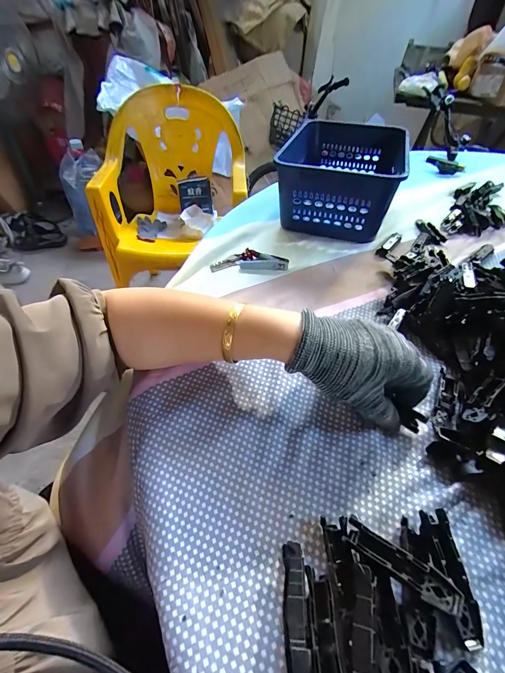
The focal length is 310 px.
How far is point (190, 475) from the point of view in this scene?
236 millimetres

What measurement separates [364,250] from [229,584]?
1.376 feet

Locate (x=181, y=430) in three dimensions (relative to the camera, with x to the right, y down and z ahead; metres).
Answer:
(-0.059, 0.079, 0.260)

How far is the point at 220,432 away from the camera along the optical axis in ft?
0.845

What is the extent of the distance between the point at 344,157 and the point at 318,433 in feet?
1.814

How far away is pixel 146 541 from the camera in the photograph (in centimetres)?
21.3

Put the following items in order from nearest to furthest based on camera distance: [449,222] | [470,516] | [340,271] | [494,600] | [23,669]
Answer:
[23,669], [494,600], [470,516], [340,271], [449,222]

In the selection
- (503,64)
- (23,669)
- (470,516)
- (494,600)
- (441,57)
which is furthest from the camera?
(441,57)

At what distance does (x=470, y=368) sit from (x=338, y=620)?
23.5 centimetres

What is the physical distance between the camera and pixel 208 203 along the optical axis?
1.396 meters

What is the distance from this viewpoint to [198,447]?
250 millimetres

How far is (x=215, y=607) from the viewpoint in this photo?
0.617 ft

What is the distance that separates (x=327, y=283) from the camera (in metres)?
0.393

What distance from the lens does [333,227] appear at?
1.499 ft

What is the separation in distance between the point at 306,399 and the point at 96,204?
1.230 metres

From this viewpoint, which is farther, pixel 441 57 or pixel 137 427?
pixel 441 57

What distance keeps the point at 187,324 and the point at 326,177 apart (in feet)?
0.935

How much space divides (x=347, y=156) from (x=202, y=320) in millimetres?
516

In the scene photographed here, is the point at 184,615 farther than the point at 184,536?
No

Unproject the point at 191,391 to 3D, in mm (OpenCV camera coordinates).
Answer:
(-56, 51, 286)

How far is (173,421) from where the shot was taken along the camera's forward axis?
0.869ft

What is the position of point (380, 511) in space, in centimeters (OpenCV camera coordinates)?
(9.2, 12.6, 22.3)

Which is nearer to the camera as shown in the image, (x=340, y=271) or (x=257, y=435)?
(x=257, y=435)
